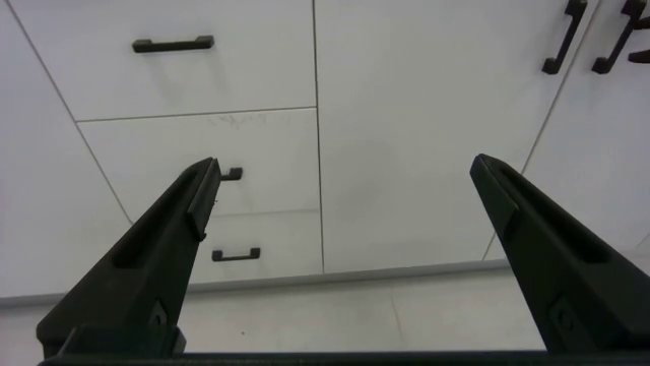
Relative to point <554, 287>, point <113, 87> is further back by 16 inches.
In this photo, of point <556, 110> and point <95, 229>, the one closer to the camera is point <556, 110>.
In this photo, of point <222, 36> and point <619, 77>, the one closer to the camera is point <222, 36>.
Point <248, 186> sits 24 inches from the camera.
Taking depth into account, point <222, 36> and point <248, 186> are 10 inches apart.
Straight-line distance, point <95, 229> to point <554, 287>: 31 inches.
